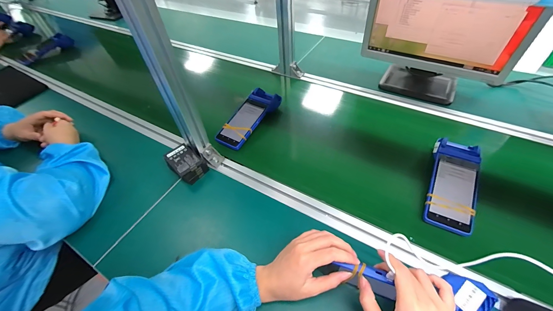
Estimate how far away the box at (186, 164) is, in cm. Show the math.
Edges: (171, 149), (201, 177)
Real size ≈ 9.7 cm
Size in the image = √((201 − 171)² + (177 − 149)²) = 41 px
Focal length ≈ 250 px
Distance from the camera = focal length × real size ÷ size in the image = 250 × 9.7 ÷ 41 = 59.1 cm
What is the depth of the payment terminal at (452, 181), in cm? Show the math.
Edges: (459, 144), (446, 230)
Real size ≈ 18.5 cm
Size in the image = √((459 − 446)² + (230 − 144)²) = 87 px
Distance from the camera = focal length × real size ÷ size in the image = 250 × 18.5 ÷ 87 = 53.2 cm
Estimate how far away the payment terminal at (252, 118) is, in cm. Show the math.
Edges: (275, 93), (228, 147)
Real size ≈ 20.3 cm
Size in the image = √((275 − 228)² + (147 − 93)²) = 72 px
Distance from the camera = focal length × real size ÷ size in the image = 250 × 20.3 ÷ 72 = 70.5 cm
